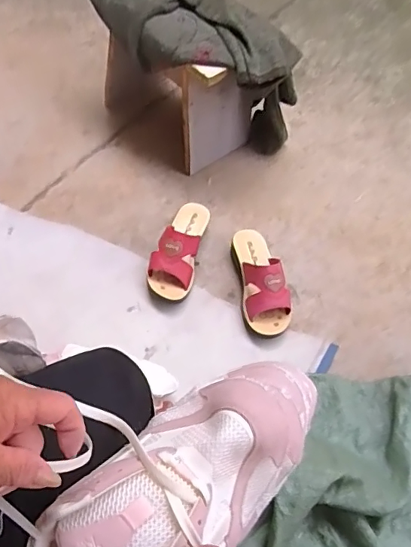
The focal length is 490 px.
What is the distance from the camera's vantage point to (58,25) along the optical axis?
134.4 cm

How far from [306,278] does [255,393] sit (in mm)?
636

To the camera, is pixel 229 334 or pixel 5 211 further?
pixel 5 211

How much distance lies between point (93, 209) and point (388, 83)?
787mm

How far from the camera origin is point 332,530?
2.317 feet

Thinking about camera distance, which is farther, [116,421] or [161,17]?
[161,17]

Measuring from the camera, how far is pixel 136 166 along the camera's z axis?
111.7cm

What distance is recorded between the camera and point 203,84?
99.8cm

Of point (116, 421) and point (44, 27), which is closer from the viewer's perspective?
point (116, 421)

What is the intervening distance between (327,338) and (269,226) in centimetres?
26.9

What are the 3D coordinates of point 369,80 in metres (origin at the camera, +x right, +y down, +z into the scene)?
(0.369, -0.423, 1.362)

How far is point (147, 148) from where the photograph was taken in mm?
1244

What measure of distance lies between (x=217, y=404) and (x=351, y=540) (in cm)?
48.0

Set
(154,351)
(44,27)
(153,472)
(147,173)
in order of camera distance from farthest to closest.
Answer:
(44,27) > (147,173) > (154,351) > (153,472)

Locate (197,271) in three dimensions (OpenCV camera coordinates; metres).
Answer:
(-0.020, 0.006, 0.974)

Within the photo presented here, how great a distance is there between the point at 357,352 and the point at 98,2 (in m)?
0.809

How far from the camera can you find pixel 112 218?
3.360 ft

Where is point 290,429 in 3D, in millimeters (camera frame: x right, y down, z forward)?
(66, 124, 378)

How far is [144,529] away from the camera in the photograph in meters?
0.308

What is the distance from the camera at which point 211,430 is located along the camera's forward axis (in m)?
0.358

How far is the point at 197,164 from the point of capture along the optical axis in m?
1.127

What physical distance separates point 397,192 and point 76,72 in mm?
794

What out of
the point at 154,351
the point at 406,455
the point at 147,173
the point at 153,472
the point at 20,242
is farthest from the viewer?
the point at 147,173
